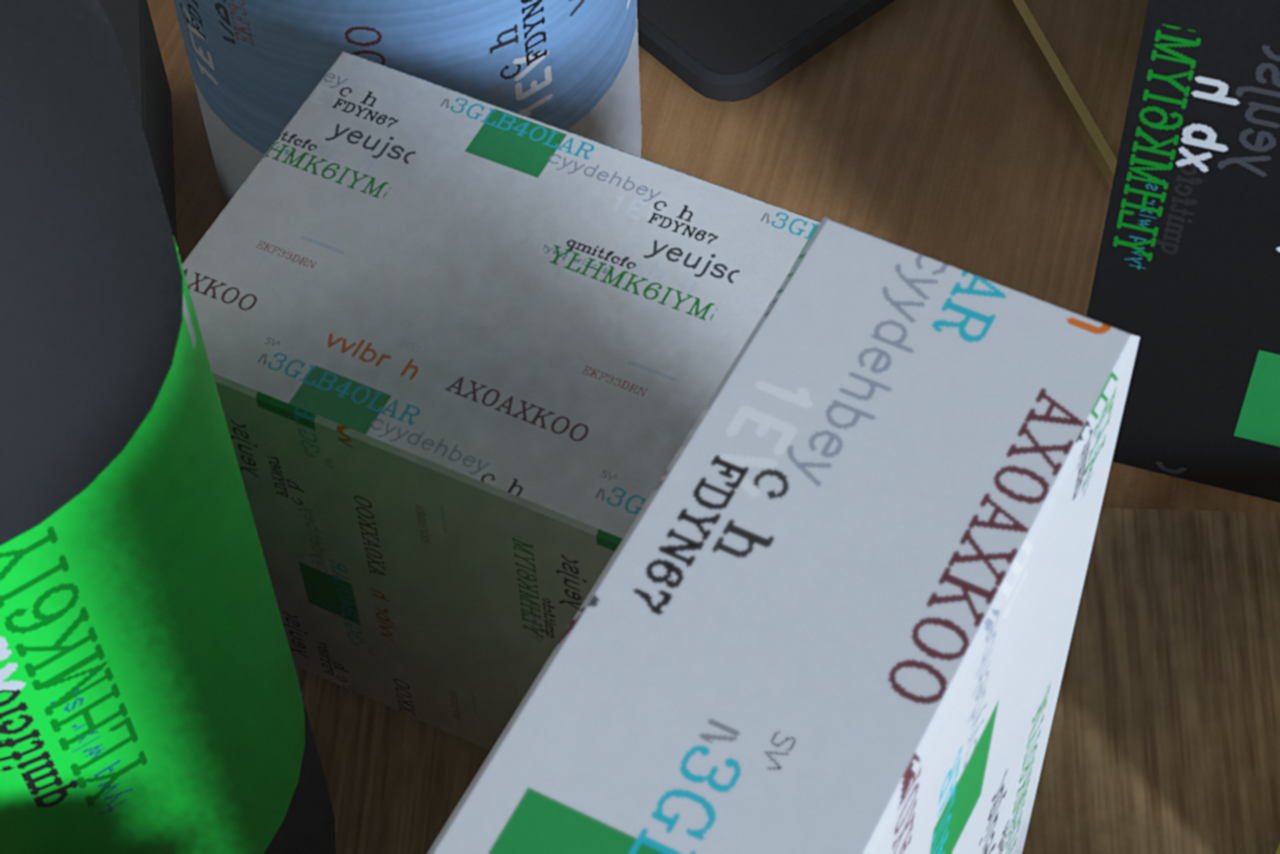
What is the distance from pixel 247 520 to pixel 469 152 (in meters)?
0.082

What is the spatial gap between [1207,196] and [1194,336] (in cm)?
3.6

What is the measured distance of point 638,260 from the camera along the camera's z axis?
389mm

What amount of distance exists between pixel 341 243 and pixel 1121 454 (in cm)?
16.0

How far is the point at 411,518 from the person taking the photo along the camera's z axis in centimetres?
38.3

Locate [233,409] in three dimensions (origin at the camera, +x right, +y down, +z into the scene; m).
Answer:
(-0.062, -0.003, 0.383)

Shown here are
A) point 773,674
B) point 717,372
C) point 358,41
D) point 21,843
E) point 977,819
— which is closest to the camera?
point 773,674

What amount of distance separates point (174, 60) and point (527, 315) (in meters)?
0.185

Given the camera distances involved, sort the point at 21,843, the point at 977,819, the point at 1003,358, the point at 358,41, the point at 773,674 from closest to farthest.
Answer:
the point at 773,674, the point at 1003,358, the point at 977,819, the point at 21,843, the point at 358,41

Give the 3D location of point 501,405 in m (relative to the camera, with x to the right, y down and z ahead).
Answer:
(-0.021, -0.003, 0.373)

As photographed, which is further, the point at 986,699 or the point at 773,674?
the point at 986,699

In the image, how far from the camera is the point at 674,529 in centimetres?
24.9

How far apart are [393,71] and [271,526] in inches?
3.05

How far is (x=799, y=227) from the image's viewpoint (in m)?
0.392

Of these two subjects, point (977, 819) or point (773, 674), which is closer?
point (773, 674)

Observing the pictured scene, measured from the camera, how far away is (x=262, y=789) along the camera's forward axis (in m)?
0.375

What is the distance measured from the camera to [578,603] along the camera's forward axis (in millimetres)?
380

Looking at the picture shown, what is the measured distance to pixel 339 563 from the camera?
1.337 feet

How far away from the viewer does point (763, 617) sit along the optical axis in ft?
0.797

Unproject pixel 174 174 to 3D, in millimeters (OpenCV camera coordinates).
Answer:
(-96, -52, 517)

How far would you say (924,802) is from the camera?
247 mm

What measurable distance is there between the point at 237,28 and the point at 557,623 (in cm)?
12.7

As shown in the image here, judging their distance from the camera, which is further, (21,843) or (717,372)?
(717,372)
